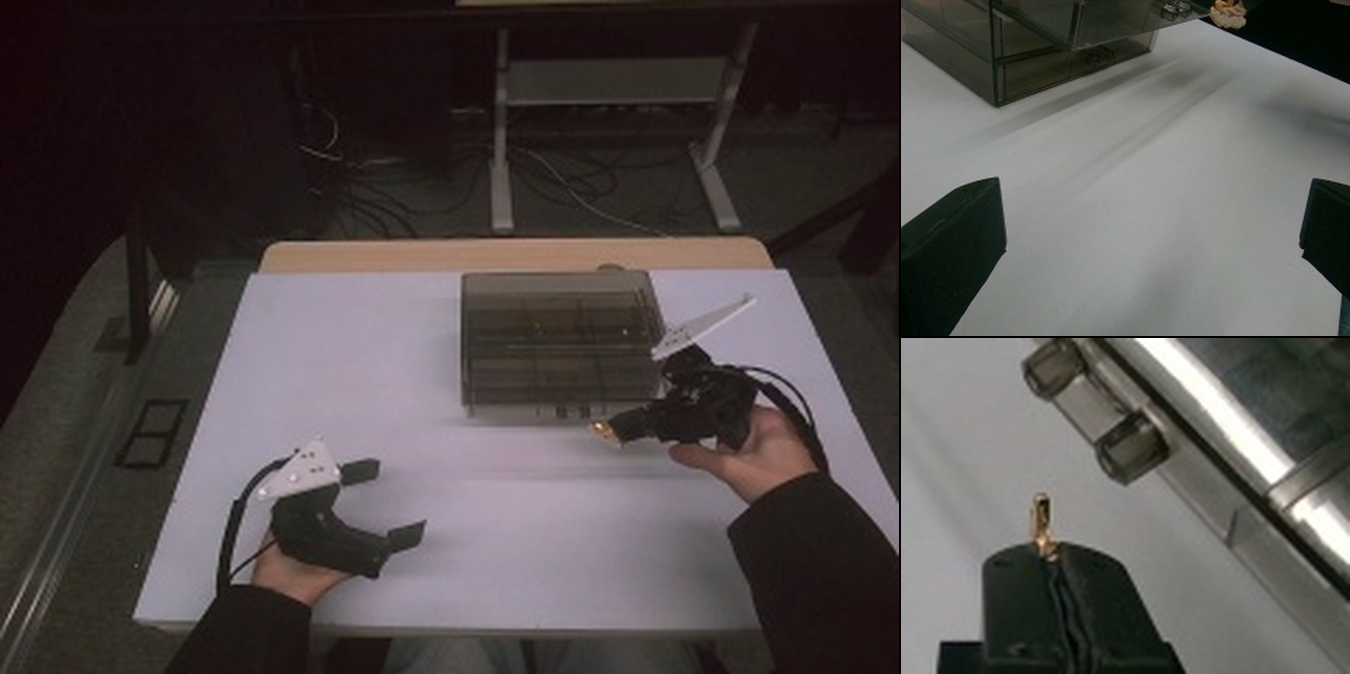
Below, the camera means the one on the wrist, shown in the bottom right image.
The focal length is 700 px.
Depth of pixel (1115,643) from the viewer? -> Approximately 0.080 meters
What's the distance to pixel (986,478) from the camera position? -> Approximately 0.235 meters
Could you estimate how far pixel (1216,565) is from the camera? -> Approximately 0.218 meters
Pixel (1206,475) or pixel (1151,585): which one is nearer the camera? -> Pixel (1206,475)
What's the range from the camera to pixel (1183,552)? -> Approximately 0.220 meters
Give me the depth of pixel (1203,388). -> Approximately 0.240 meters
